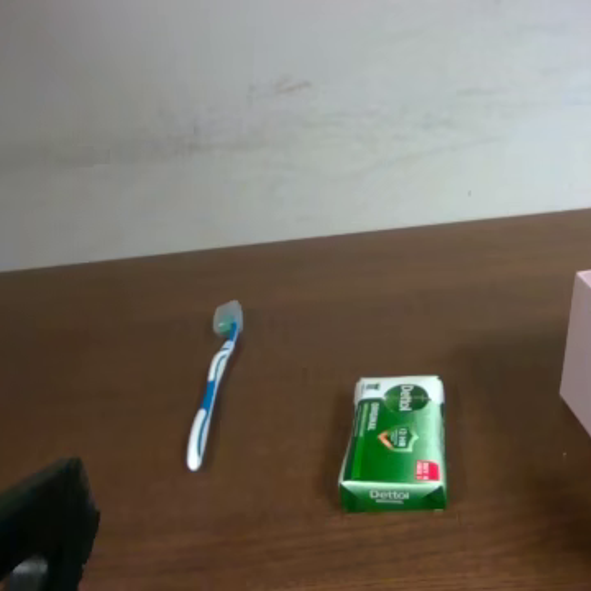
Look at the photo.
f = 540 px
> From fingertips to the green packet, what's the distance? Report lengths in m. Reply in plain English.
Looks like 0.194 m.
> From fingertips to the toothbrush, what's the distance? Report lengths in m. Reply in plain English.
Looks like 0.395 m.
